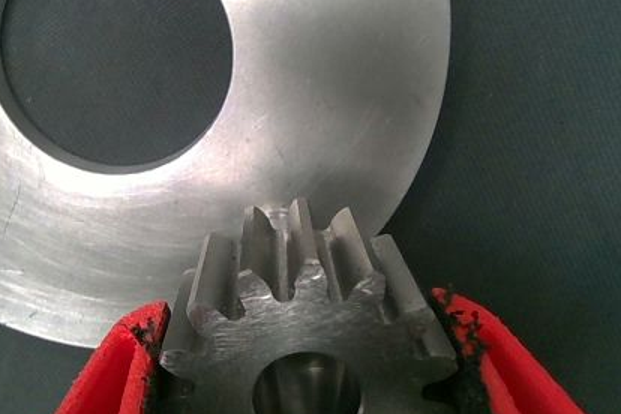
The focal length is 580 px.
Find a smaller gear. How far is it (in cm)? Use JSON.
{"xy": [308, 387], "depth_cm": 8.5}
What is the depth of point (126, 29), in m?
0.120
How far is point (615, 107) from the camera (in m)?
0.127
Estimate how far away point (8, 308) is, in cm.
13.2
